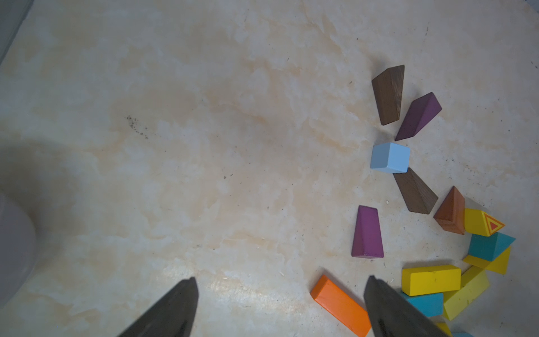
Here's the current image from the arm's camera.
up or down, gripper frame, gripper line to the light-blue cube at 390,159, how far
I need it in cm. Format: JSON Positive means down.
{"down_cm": -0.5}
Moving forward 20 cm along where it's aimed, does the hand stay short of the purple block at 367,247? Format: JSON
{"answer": false}
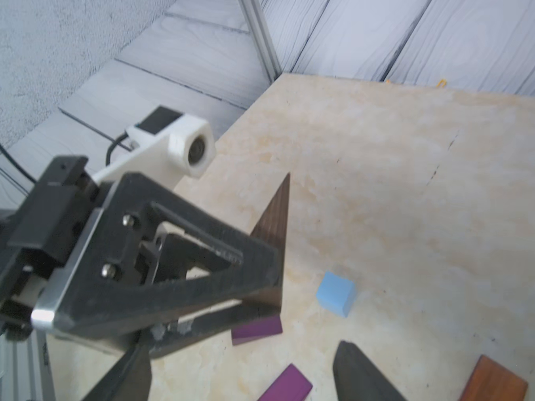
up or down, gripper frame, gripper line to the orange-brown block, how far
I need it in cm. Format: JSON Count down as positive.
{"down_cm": 12.7}
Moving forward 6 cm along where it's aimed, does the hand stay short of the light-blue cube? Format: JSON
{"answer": true}
